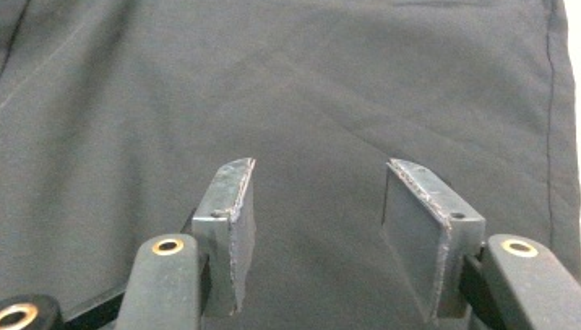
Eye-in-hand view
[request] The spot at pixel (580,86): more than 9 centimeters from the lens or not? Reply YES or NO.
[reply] YES
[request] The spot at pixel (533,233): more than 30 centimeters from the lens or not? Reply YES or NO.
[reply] NO
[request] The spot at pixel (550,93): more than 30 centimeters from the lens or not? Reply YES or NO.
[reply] NO
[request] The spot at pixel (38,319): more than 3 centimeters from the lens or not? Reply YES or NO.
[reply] YES
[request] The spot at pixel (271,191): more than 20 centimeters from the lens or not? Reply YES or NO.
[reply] NO
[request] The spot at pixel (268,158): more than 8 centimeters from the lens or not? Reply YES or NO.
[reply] YES
